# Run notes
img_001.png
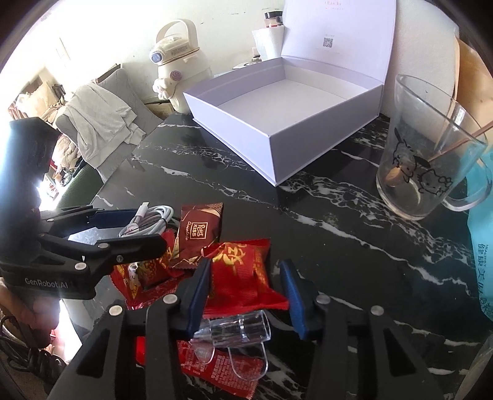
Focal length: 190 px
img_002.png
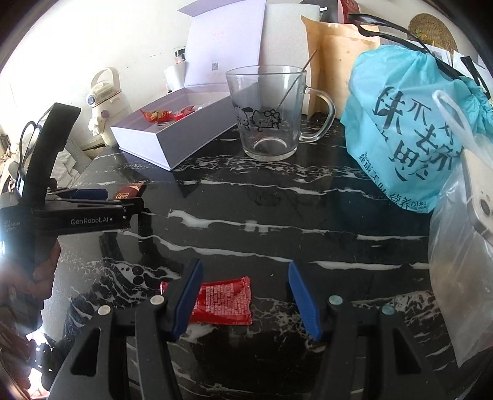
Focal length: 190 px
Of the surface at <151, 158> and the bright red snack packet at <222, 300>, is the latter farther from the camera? no
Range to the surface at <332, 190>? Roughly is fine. about 18 cm
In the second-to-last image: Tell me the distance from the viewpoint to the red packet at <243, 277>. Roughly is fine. about 10 cm
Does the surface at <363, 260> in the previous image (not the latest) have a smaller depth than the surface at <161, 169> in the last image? yes
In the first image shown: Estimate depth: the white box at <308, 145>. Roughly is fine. about 17 cm
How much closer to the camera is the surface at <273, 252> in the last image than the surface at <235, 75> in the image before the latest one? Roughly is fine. 13 cm
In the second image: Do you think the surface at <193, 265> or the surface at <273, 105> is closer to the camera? the surface at <193, 265>
